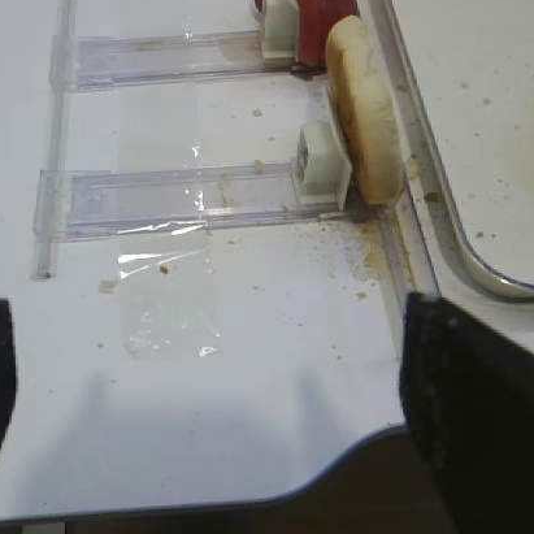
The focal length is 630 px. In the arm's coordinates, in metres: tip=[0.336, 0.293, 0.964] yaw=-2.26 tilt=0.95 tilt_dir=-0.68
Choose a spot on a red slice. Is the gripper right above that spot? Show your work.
Red slice: at (325, 0)
Where the gripper would land: (207, 482)
Error right in the picture: about 0.063 m
Error up in the picture: about 0.222 m
Picture right, in the arm's axes = (cos(yaw), sin(yaw)) = (cos(-2.26), sin(-2.26)) = (-0.636, -0.772)
Picture up, in the arm's axes = (-sin(yaw), cos(yaw)) = (0.772, -0.636)
Move = error right * picture right + error up * picture up = 0.063 * (-0.636, -0.772) + 0.222 * (0.772, -0.636) = (0.131, -0.190) m
Target = tip + move = (0.336, 0.293) + (0.131, -0.190) = (0.467, 0.103) m
Length of the move = sqrt(0.131^2 + (-0.190)^2) = 0.231 m
Lined up (within 0.02 m)? 0.231 >= 0.02, so no
